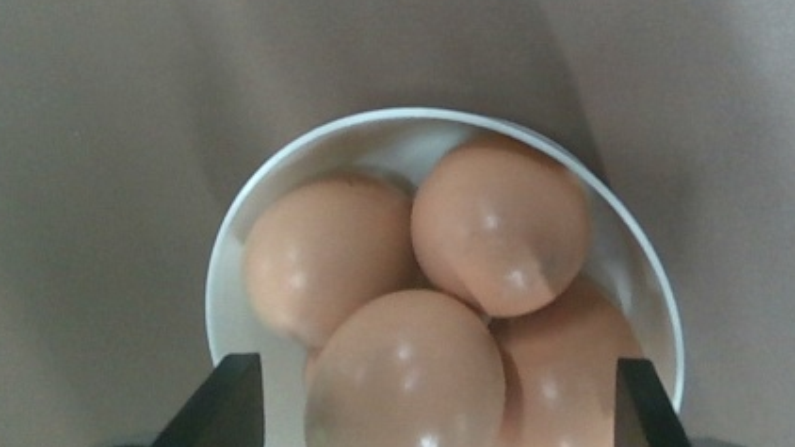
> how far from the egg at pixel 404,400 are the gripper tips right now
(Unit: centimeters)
1.8 centimeters.
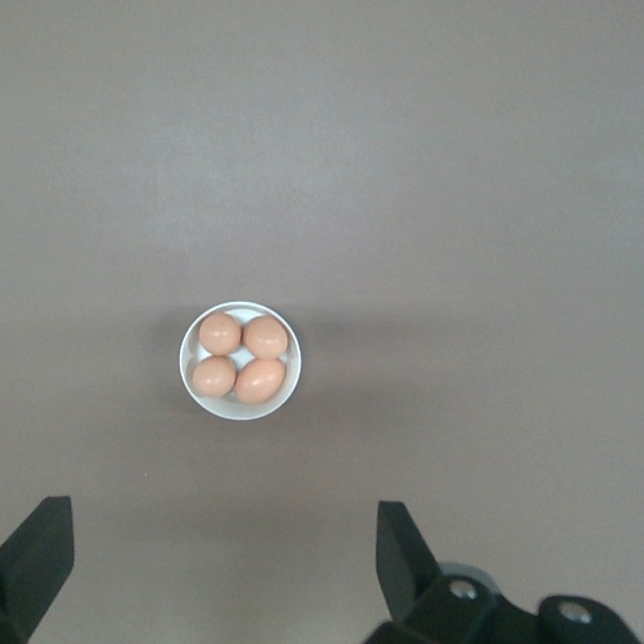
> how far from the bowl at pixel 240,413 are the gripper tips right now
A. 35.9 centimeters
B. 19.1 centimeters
A.
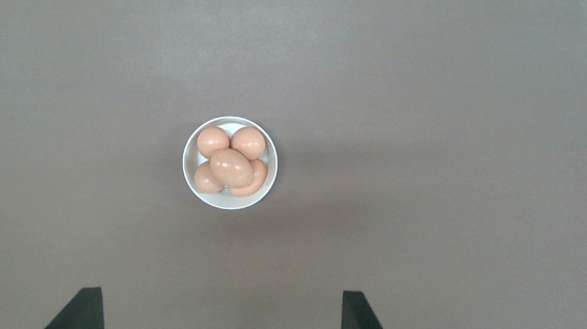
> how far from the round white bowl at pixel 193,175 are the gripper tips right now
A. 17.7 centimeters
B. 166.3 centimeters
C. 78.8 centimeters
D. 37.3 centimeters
D.
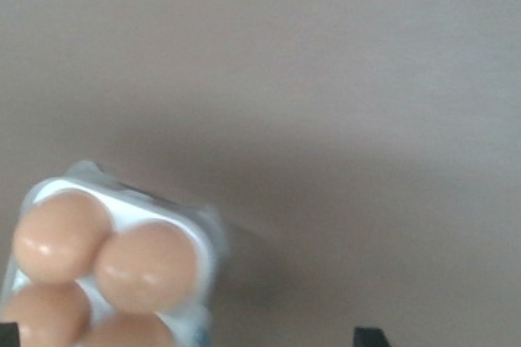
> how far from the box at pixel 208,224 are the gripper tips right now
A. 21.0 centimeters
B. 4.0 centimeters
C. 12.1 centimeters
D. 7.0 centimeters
C.
